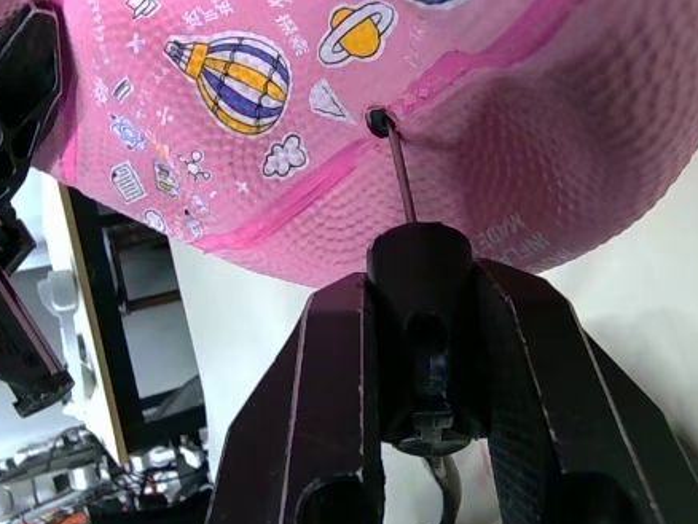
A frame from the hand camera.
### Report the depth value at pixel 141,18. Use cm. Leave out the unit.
12.1

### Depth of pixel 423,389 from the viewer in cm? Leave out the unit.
8.2

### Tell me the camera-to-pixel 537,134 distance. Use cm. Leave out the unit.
9.3

